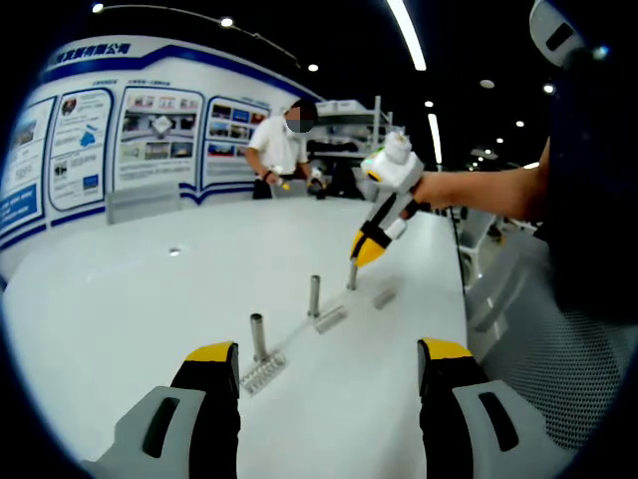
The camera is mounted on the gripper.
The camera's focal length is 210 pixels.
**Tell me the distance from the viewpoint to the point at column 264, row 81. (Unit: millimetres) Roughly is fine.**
2104 mm or so.

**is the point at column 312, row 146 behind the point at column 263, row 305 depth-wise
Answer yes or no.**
yes

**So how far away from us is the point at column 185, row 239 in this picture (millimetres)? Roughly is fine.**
I'd say 489 mm.

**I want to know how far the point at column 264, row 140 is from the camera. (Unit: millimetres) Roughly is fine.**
It's 1317 mm away.

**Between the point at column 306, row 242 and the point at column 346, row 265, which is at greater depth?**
That would be the point at column 306, row 242.

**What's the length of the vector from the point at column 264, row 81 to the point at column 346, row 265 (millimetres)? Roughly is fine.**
Close to 2900 mm.

